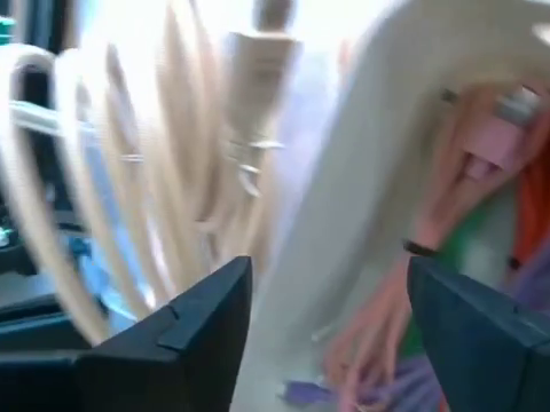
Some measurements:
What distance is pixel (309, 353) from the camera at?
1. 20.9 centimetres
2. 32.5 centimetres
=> 1.
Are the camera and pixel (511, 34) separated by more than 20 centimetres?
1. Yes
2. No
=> 2.
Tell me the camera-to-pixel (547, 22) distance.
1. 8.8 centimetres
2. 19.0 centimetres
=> 1.
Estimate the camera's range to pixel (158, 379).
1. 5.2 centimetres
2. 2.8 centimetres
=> 1.
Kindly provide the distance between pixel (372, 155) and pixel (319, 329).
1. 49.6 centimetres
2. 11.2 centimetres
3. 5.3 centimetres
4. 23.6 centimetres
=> 2.
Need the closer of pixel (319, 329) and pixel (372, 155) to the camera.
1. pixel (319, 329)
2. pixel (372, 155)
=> 2.
